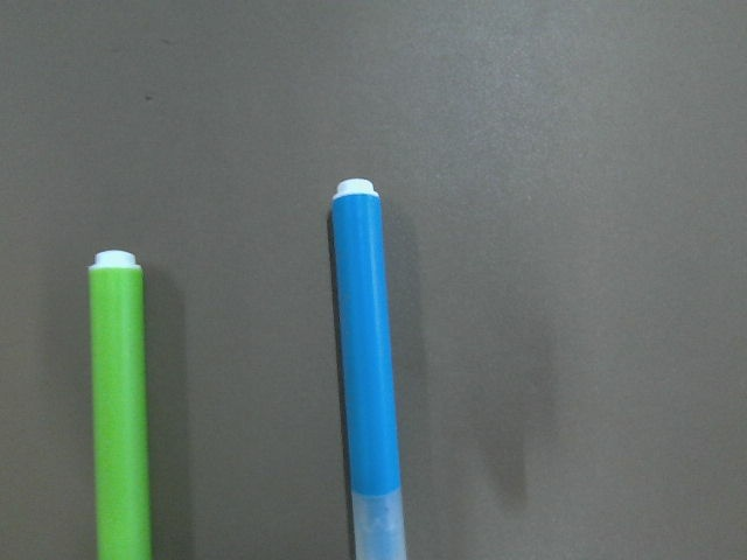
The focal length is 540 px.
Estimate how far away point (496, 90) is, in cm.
18.7
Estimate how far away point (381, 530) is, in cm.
16.2
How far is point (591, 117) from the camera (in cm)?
18.6
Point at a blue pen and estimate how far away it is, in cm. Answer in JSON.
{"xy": [356, 207], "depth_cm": 16.7}
